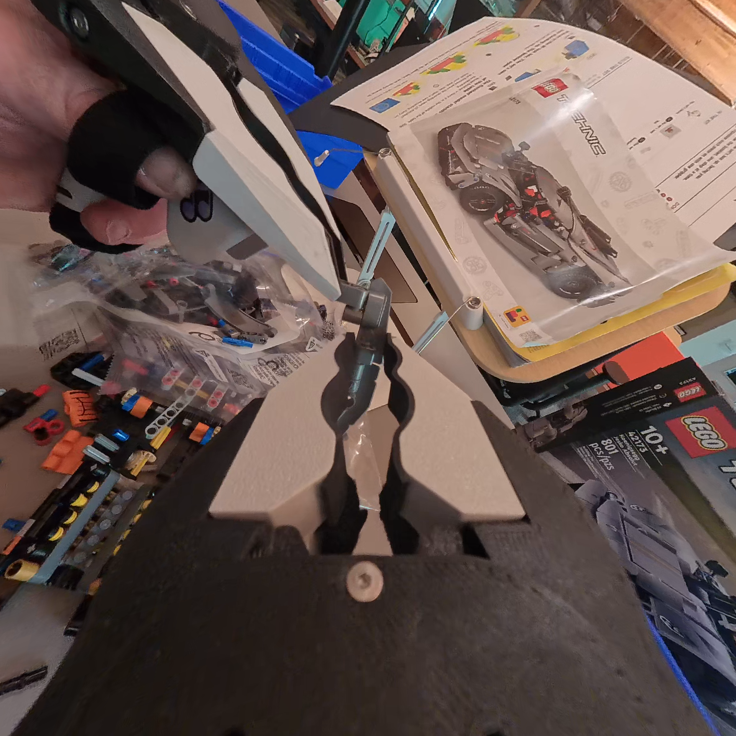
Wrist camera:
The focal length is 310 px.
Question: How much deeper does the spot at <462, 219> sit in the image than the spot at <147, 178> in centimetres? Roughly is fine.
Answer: 17 cm.

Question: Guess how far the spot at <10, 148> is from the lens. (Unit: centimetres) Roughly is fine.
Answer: 12 cm.

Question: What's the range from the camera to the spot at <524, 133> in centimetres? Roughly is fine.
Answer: 30 cm.

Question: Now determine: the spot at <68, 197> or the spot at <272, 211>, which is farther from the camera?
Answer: The spot at <68, 197>.

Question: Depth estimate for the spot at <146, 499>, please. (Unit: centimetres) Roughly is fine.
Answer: 18 cm.

